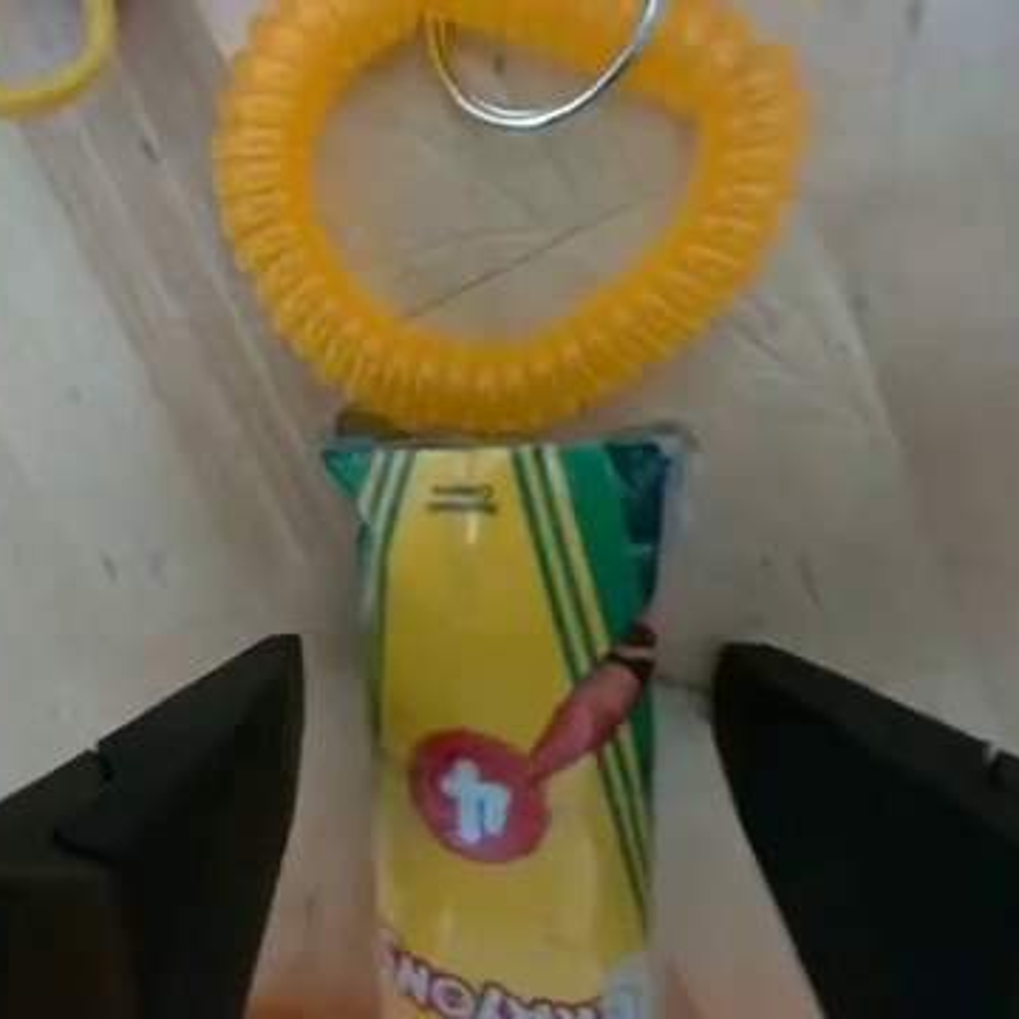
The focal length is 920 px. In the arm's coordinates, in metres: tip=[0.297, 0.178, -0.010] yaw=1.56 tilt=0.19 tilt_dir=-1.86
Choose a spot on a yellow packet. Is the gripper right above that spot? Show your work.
Yellow packet: pixel (508, 527)
Going straight down, the gripper lands at: (509, 671)
Offset right in the picture ≈ 0.001 m
Offset up in the picture ≈ 0.026 m
Picture right, in the arm's axes = (cos(yaw), sin(yaw)) = (cos(1.56), sin(1.56)) = (0.011, 1.000)
Picture up, in the arm's axes = (-sin(yaw), cos(yaw)) = (-1.000, 0.011)
Move = offset right × picture right + offset up × picture up = 0.001 × (0.011, 1.000) + 0.026 × (-1.000, 0.011) = (-0.026, 0.001) m
Target = tip + move = (0.297, 0.178) + (-0.026, 0.001) = (0.271, 0.179) m
Length of the move = √((-0.026)² + 0.001²) = 0.026 m
Lined up (within 0.02 m)? 0.026 ≥ 0.02, so no
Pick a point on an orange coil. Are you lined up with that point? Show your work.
Orange coil: pixel (451, 383)
Going straight down, the gripper lands at: (509, 671)
Offset right in the picture ≈ -0.005 m
Offset up in the picture ≈ 0.037 m
Picture right, in the arm's axes = (cos(yaw), sin(yaw)) = (cos(1.56), sin(1.56)) = (0.011, 1.000)
Picture up, in the arm's axes = (-sin(yaw), cos(yaw)) = (-1.000, 0.011)
Move = offset right × picture right + offset up × picture up = -0.005 × (0.011, 1.000) + 0.037 × (-1.000, 0.011) = (-0.037, -0.005) m
Target = tip + move = (0.297, 0.178) + (-0.037, -0.005) = (0.260, 0.173) m
Length of the move = √((-0.037)² + (-0.005)²) = 0.037 m
Lined up (within 0.02 m)? 0.037 ≥ 0.02, so no
